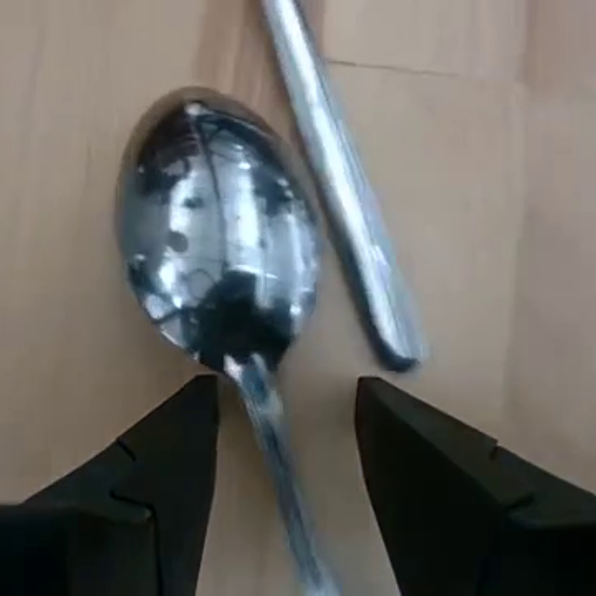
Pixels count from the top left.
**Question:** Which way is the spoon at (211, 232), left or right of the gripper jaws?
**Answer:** left

